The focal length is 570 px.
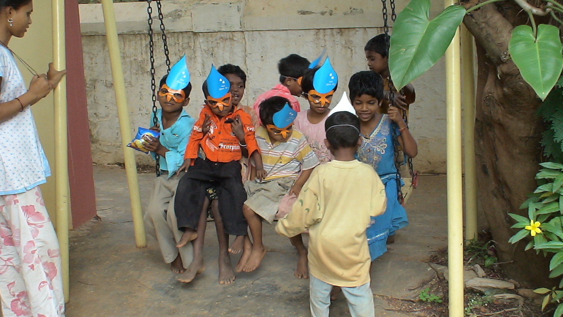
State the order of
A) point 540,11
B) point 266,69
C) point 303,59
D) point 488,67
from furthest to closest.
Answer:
point 266,69 > point 303,59 > point 488,67 > point 540,11

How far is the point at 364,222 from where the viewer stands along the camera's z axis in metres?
2.99

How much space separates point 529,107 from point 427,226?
1.91 meters

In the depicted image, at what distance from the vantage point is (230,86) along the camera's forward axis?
4.16m

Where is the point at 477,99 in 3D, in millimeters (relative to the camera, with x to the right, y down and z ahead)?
(1264, -379, 3668)

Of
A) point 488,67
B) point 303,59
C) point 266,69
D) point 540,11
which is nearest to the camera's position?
point 540,11

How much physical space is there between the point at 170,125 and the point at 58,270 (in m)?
1.25

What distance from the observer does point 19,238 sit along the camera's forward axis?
2984mm

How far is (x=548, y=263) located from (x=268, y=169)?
1.79m

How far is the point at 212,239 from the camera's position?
15.2ft

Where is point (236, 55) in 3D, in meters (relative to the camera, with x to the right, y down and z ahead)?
(-0.53, -1.20, 6.64)

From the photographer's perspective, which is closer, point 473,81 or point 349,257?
point 349,257

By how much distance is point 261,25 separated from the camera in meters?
6.48

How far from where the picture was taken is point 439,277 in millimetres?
3593

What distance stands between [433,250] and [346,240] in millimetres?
1436

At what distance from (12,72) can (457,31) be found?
2304mm

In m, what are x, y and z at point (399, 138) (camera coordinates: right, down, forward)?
(0.77, -0.13, 3.73)

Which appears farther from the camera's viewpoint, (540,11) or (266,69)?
(266,69)

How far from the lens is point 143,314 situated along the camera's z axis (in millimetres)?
3430

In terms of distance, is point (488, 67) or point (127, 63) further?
point (127, 63)

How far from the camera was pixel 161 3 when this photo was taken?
6.90 metres

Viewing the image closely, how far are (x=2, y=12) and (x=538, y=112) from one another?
9.21 feet

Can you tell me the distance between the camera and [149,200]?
12.9 ft
